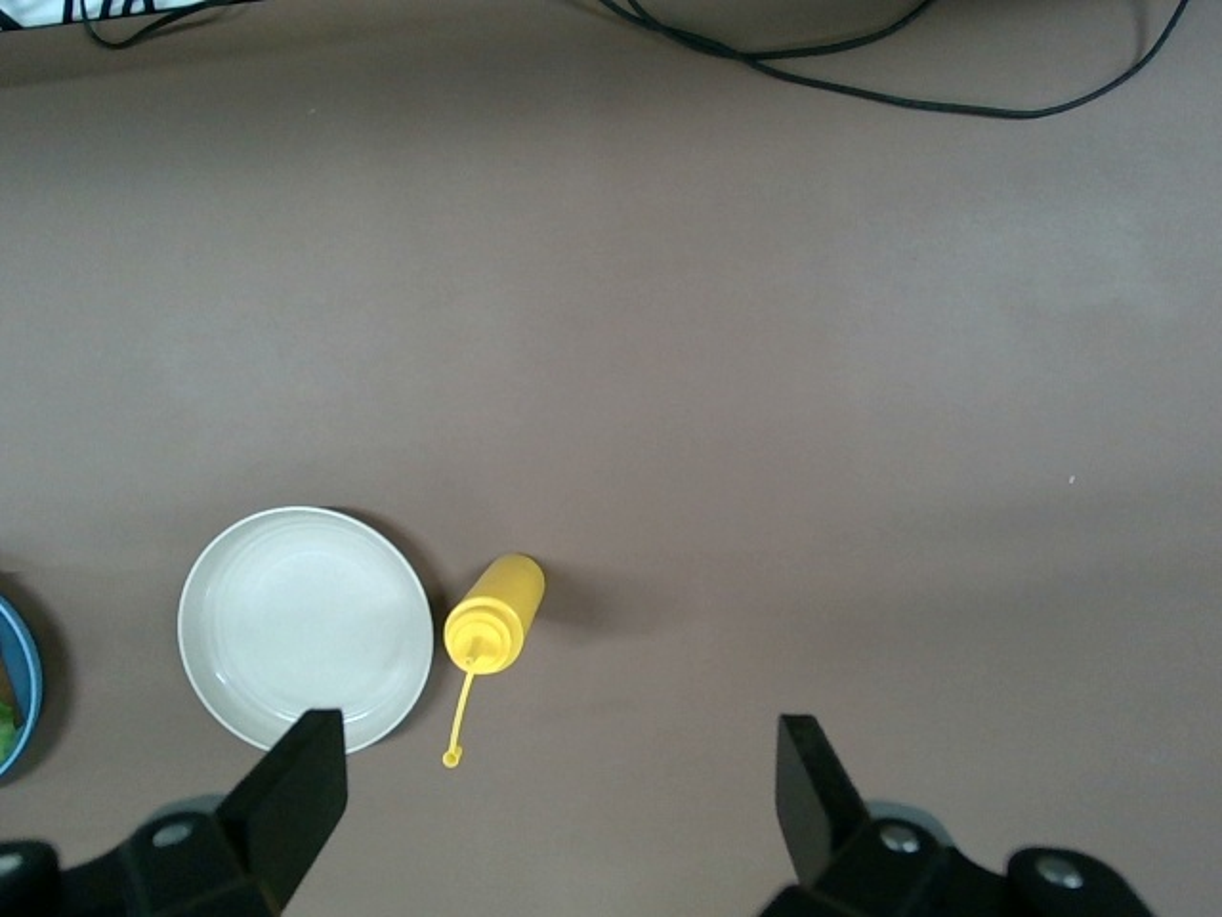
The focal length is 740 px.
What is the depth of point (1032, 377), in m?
0.561
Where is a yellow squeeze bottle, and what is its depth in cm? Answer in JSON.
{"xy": [489, 621], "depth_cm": 43.3}
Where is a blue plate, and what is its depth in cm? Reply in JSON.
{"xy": [20, 650], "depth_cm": 58.5}
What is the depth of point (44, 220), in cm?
56.7
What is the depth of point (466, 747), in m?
0.597
